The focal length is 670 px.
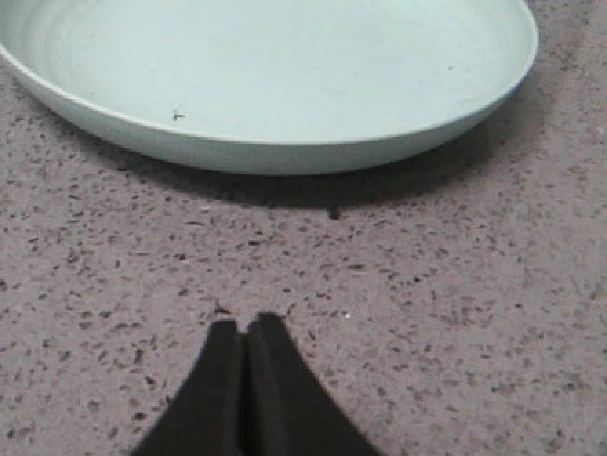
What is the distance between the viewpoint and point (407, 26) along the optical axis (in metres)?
0.285

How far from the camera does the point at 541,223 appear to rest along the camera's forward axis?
20.6 centimetres

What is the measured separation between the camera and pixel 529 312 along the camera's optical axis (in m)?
0.180

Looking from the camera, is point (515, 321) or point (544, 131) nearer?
point (515, 321)

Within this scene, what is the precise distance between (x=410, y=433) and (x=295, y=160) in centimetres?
7.3

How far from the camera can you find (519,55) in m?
0.234

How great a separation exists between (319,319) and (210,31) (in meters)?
0.147

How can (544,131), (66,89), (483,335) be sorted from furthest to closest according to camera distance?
(544,131) → (66,89) → (483,335)

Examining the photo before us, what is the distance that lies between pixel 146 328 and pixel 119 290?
0.045 ft

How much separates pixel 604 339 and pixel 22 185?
0.161 m

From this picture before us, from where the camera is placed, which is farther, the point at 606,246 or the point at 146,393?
the point at 606,246

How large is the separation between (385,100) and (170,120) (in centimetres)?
7.7

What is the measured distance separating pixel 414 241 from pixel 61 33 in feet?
0.511

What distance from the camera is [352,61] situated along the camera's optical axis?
0.853 ft

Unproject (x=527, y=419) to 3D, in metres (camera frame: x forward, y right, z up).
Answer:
(0.156, 0.049, -0.042)

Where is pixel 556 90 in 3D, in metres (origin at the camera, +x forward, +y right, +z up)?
(0.268, 0.098, 0.053)

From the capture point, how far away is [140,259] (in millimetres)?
176

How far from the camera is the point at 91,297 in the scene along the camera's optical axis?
165 millimetres

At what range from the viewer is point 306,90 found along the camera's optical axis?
242 millimetres

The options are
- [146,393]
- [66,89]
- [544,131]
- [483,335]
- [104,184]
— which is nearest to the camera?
[146,393]

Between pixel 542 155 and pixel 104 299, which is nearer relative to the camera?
pixel 104 299

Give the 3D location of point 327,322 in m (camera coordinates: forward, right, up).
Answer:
(0.169, 0.006, -0.023)

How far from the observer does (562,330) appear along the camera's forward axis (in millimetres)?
177
